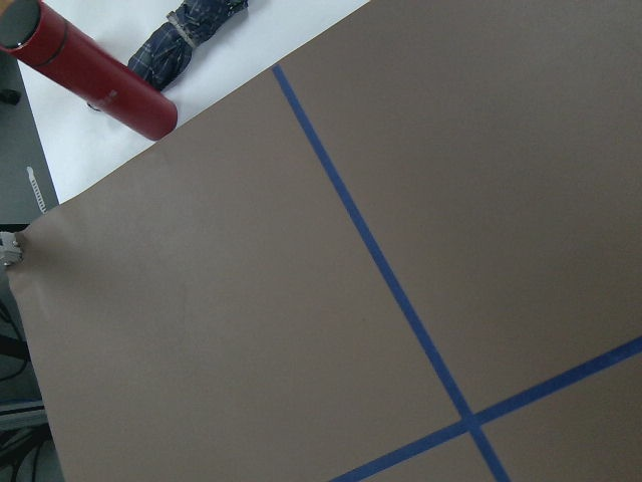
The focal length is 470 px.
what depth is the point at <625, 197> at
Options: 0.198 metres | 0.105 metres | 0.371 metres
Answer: 0.371 metres
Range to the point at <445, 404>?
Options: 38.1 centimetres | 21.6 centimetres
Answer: 38.1 centimetres
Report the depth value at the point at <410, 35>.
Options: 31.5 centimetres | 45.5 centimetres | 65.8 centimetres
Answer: 45.5 centimetres
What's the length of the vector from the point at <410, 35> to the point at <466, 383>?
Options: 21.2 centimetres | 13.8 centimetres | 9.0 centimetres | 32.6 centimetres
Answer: 32.6 centimetres
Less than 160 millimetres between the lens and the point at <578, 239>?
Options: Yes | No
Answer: No
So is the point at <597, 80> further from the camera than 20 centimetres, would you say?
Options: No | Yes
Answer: Yes
